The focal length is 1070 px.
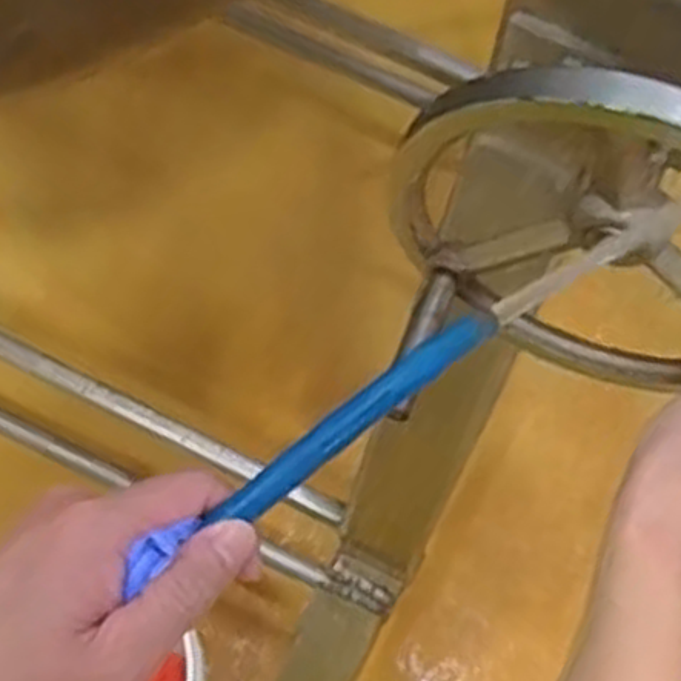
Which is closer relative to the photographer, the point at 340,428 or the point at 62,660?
the point at 62,660

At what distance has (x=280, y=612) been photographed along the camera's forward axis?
55.06 inches

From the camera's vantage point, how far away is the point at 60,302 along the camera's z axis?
1.754 m

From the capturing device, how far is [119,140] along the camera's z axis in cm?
176.6

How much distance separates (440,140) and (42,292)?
1.324 m

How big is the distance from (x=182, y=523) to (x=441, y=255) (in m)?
0.314

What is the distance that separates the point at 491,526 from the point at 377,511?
67.0 centimetres

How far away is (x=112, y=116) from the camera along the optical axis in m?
1.746

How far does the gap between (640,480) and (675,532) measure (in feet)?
0.101

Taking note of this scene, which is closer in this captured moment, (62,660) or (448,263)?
(62,660)

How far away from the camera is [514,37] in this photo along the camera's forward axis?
23.37 inches

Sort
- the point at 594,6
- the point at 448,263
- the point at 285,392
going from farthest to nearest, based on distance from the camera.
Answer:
the point at 285,392 → the point at 448,263 → the point at 594,6

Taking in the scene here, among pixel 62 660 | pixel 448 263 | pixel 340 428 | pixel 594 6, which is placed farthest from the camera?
pixel 448 263

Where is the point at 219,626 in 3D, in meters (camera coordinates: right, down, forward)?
(-0.159, 0.374, 1.382)

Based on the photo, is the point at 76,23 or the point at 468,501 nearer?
the point at 76,23

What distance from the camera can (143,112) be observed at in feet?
5.784

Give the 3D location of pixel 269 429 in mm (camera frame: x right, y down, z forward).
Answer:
(-100, 127, 1508)

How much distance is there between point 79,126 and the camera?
1735 mm

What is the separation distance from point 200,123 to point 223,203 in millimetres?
252

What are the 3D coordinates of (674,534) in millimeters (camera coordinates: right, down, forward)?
(153, 89, 485)

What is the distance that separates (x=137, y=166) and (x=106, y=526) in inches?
59.27

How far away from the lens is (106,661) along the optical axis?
0.336 meters

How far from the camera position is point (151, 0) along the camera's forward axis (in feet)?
2.271
